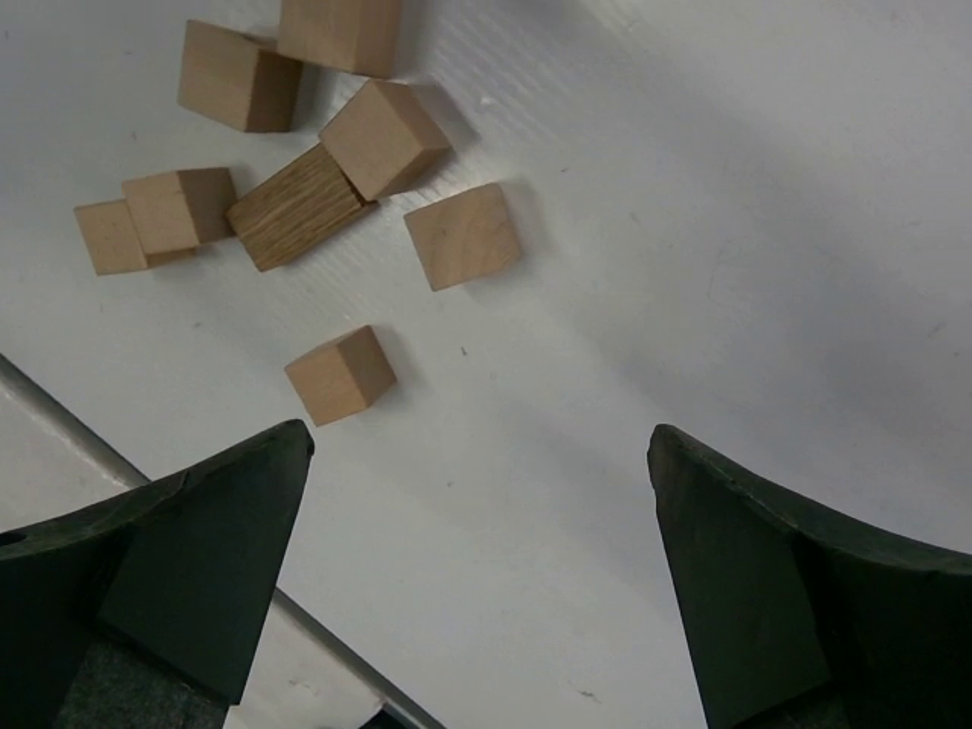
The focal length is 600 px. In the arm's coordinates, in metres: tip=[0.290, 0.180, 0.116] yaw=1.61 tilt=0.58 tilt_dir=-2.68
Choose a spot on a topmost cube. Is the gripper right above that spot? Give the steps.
Topmost cube: pixel (350, 37)
Spot straight below the gripper: (555, 321)
Gap right in the picture ≈ -0.066 m
Gap up in the picture ≈ 0.103 m
Picture right, in the arm's axes = (cos(yaw), sin(yaw)) = (cos(1.61), sin(1.61)) = (-0.039, 0.999)
Picture up, in the arm's axes = (-sin(yaw), cos(yaw)) = (-0.999, -0.039)
Move = gap right × picture right + gap up × picture up = -0.066 × (-0.039, 0.999) + 0.103 × (-0.999, -0.039) = (-0.100, -0.070) m
New position = tip + move = (0.290, 0.180) + (-0.100, -0.070) = (0.190, 0.110) m
Distance to move = √((-0.100)² + (-0.070)²) = 0.122 m
Lined up (within 0.02 m)? 0.122 ≥ 0.02, so no
